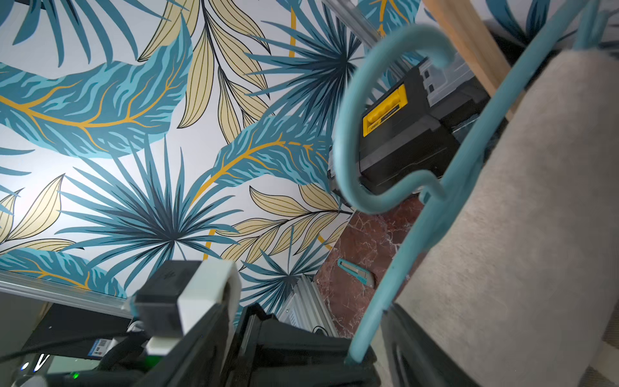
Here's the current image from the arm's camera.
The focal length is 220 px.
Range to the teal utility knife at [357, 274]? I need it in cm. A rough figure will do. 60 cm
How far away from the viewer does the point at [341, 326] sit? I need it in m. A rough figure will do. 0.59 m
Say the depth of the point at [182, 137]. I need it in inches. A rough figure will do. 23 in
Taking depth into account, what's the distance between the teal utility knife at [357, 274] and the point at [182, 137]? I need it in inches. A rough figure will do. 23 in
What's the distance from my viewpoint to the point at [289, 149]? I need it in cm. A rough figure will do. 67 cm
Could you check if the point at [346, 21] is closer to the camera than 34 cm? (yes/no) No
